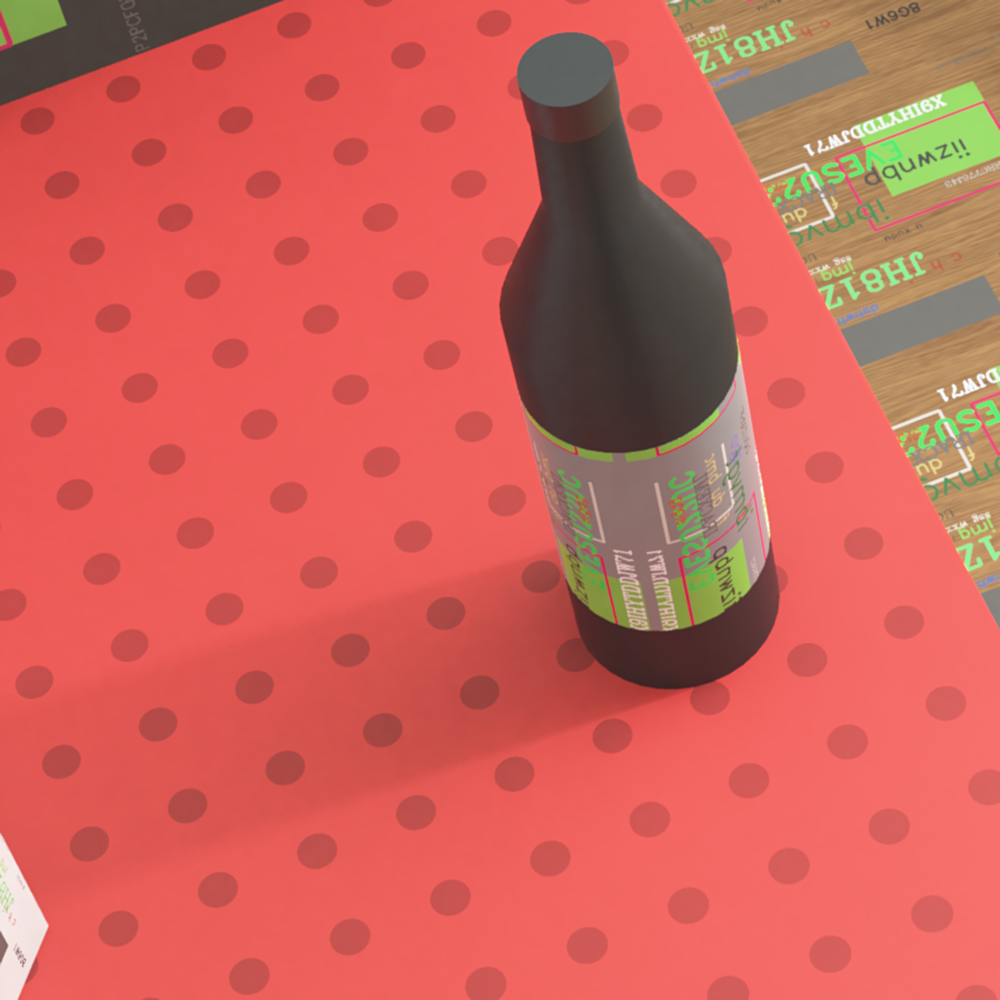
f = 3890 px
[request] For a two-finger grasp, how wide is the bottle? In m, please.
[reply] 0.07 metres
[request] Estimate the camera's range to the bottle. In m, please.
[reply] 1.27 metres
